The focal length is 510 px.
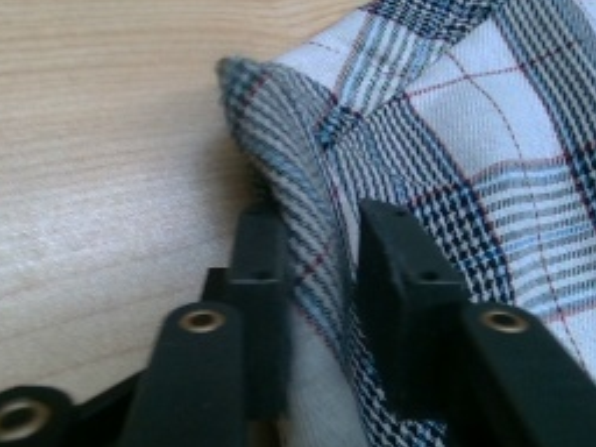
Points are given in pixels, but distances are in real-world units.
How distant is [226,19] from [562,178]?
99 millimetres

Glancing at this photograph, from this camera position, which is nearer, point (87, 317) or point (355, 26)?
point (87, 317)

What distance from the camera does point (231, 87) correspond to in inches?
3.69

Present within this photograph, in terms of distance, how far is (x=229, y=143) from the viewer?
0.401ft

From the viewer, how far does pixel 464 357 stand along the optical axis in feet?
0.235

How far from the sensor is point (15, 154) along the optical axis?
108mm

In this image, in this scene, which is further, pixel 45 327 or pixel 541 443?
pixel 45 327

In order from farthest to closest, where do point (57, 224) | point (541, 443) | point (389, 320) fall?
point (57, 224) → point (389, 320) → point (541, 443)

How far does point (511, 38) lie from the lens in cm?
15.1

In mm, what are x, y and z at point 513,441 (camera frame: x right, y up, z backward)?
(23, -24, -56)

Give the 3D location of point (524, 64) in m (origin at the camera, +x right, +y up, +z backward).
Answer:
(0.065, 0.046, -0.147)

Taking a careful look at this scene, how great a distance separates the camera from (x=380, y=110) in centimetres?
12.6

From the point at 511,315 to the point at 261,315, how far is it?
3.6 centimetres

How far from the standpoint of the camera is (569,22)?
151 millimetres

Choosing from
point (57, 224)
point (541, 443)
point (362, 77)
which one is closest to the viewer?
point (541, 443)

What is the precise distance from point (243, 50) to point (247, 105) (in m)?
0.048

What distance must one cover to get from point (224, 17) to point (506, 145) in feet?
0.265

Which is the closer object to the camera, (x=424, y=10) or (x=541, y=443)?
(x=541, y=443)

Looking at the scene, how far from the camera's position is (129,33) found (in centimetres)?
12.7

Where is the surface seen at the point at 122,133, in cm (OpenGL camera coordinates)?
(-4.1, 2.1, -11.6)

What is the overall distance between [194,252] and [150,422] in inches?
2.32

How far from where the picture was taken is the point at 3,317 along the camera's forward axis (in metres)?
0.095

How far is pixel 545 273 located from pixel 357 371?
0.183 feet
